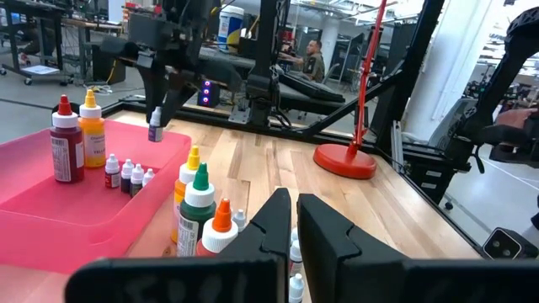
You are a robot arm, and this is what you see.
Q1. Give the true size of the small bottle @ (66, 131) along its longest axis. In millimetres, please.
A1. Roughly 123 millimetres.

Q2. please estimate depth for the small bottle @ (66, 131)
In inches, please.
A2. The depth is 14.5 inches.

